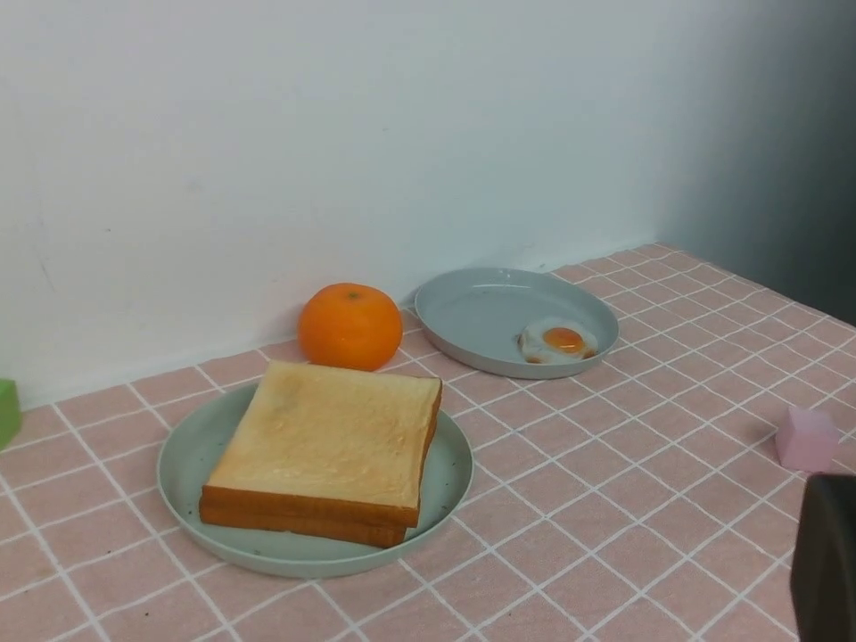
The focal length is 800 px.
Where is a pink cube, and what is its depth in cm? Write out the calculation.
Position in the image: (806, 433)
Edge pixels: (801, 470), (812, 410)
Size in the image = √((812 − 801)² + (470 − 410)²) = 61 px
Real size ≈ 5.0 cm
Distance = focal length × real size / size in the image = 800 × 5.0 / 61 = 65.6 cm
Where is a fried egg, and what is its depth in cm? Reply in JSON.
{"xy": [556, 341], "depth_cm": 76.7}
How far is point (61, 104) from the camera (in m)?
0.488
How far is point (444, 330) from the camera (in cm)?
75.7
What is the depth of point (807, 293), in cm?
147.1
